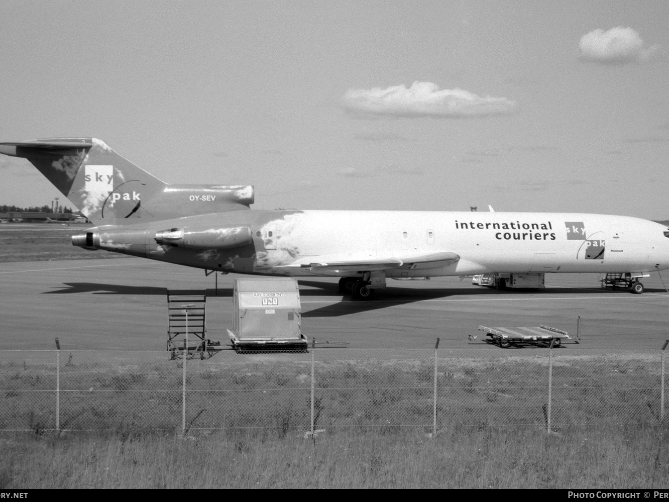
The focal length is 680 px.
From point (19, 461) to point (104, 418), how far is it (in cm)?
236

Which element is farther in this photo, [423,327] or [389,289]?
[389,289]

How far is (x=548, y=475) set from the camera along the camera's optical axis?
36.5ft

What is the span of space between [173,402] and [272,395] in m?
2.18

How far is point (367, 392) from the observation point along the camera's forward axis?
605 inches

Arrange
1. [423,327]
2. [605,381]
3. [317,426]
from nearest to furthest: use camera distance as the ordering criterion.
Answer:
[317,426], [605,381], [423,327]

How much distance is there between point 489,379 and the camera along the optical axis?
1687cm

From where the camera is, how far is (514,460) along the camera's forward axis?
1173 centimetres

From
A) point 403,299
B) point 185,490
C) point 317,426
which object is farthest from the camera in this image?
point 403,299

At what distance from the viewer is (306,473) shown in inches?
431

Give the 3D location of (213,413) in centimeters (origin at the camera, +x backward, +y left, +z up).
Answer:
(-1380, 247, -330)

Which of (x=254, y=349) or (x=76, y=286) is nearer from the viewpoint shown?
(x=254, y=349)

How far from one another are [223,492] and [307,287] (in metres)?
27.3

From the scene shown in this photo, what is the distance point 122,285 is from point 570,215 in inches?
991

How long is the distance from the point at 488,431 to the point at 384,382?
12.2 ft

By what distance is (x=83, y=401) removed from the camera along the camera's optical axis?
46.9ft

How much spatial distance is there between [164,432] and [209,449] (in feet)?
4.27

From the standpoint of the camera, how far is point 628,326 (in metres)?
25.8

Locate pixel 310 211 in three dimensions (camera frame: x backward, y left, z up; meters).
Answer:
(-33.78, 1.19, 1.97)

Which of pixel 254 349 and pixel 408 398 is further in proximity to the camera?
pixel 254 349

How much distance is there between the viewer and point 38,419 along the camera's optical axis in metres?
13.1

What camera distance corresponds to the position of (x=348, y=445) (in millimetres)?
12171

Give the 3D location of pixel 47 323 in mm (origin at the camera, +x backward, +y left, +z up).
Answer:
(-24796, 10479, -2660)
